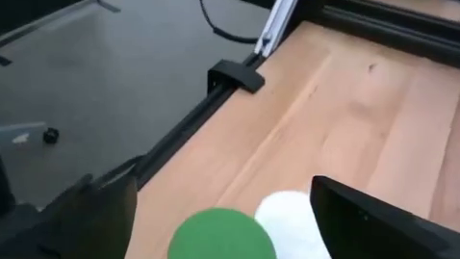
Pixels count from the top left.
Homework: given the wrist camera view, must the robot's hand move up or down to point directly at the white cap at x=284, y=213? Use a full sentence.
As shown by the wrist cam, the gripper reaches the white cap at x=284, y=213 in aim by moving down.
What forward distance along the approach axis separates the fingertips from the white cap at x=284, y=213? Use a full sentence.
In the pointing direction, the distance still to close between the jaws and the white cap at x=284, y=213 is 4 centimetres.
Relative to the TCP, is the white cap at x=284, y=213 off to the right?
Yes
